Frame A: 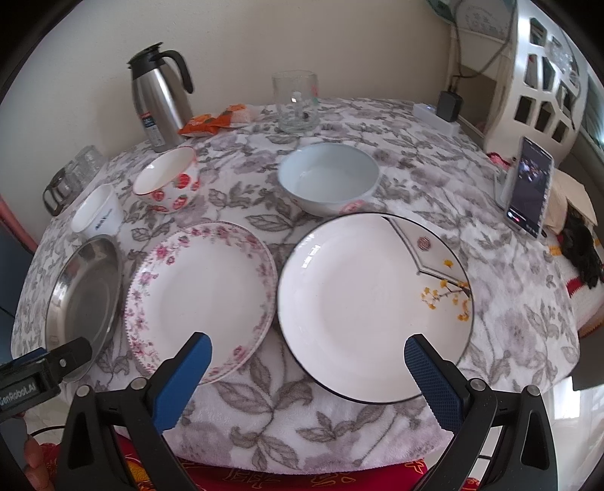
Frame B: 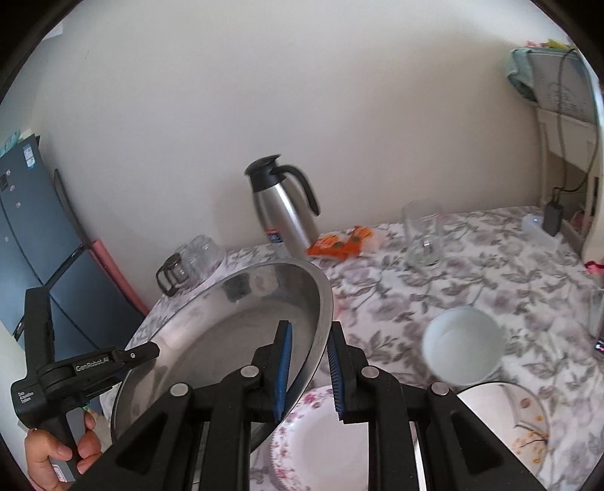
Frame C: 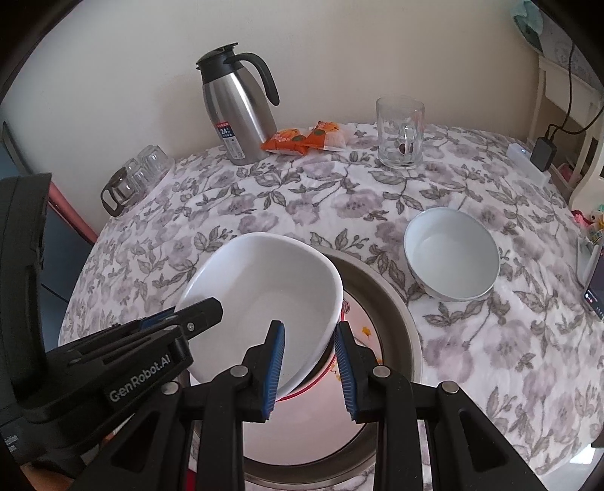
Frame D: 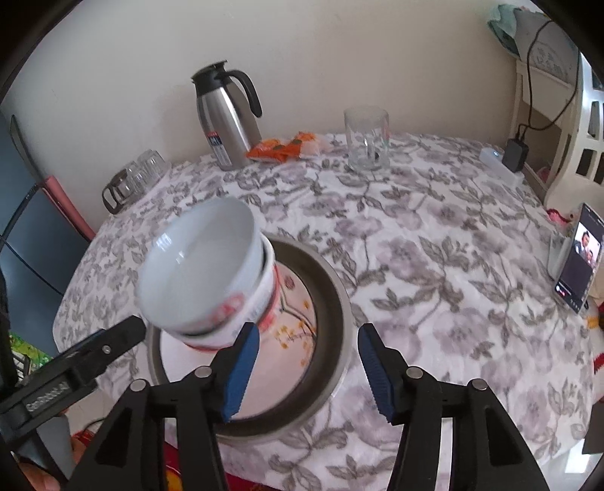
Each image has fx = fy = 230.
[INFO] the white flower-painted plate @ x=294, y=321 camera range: 9.1 inches.
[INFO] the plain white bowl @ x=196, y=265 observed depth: 7.3 inches.
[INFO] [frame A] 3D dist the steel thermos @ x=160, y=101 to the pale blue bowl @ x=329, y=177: 16.8 inches.
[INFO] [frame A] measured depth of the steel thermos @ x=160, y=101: 13.1 inches.
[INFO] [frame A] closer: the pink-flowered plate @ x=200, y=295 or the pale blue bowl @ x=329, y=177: The pink-flowered plate.
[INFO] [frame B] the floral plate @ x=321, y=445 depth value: 9.3 inches.
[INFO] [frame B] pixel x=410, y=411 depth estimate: 2.4 inches.
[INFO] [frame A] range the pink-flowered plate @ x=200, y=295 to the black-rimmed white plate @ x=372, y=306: 6.9 inches.
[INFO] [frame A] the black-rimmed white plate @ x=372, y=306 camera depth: 8.3 inches.
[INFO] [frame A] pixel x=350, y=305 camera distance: 8.4 inches.
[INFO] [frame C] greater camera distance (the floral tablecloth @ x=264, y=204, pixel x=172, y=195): Pixel x=172, y=195.
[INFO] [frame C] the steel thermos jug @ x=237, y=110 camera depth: 14.3 inches.
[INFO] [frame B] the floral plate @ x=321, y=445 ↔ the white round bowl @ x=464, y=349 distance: 9.0 inches.
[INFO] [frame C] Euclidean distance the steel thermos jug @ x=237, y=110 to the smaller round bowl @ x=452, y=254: 17.3 inches.
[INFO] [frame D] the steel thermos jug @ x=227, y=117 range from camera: 16.3 inches.
